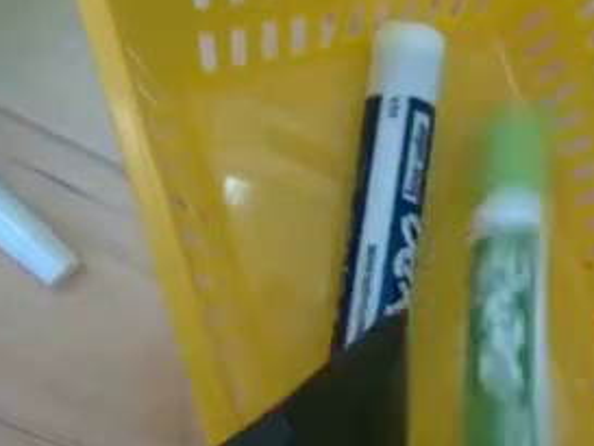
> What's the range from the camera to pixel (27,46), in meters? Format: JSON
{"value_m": 0.181}
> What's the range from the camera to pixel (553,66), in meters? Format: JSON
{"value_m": 0.173}
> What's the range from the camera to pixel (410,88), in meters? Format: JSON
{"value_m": 0.165}
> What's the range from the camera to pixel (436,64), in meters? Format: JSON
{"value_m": 0.167}
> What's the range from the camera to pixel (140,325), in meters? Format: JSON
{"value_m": 0.174}
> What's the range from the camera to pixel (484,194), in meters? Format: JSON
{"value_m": 0.158}
